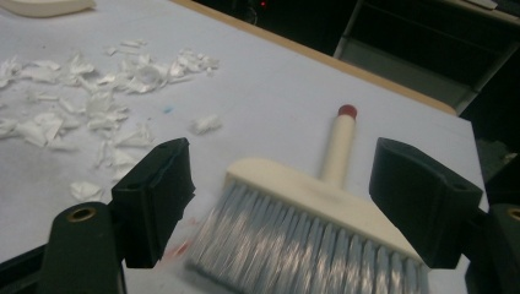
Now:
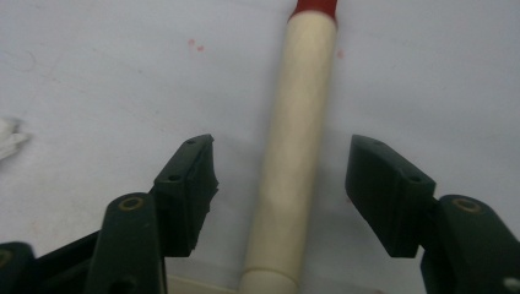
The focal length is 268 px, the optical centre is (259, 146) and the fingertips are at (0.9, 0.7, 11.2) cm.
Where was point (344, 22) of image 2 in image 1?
[358, 124]
